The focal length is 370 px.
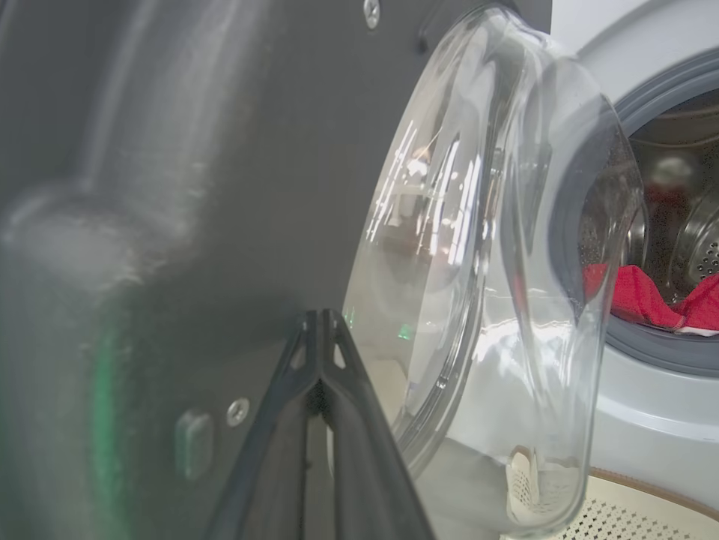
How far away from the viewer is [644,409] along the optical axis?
0.475 m

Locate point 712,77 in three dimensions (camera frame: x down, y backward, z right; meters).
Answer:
(-0.165, -0.327, 0.302)

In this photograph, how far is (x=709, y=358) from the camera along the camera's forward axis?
0.425m

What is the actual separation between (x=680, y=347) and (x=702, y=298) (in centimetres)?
8.4

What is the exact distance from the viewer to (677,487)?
1.563 ft

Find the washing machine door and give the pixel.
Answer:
(138, 188)

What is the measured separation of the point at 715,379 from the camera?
0.431 meters

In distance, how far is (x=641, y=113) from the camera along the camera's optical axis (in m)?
0.361

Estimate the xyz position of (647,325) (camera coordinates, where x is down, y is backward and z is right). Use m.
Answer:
(0.066, -0.474, 0.345)

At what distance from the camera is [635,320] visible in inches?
18.64

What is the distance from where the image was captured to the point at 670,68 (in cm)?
33.6

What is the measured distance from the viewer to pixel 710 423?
1.462 feet
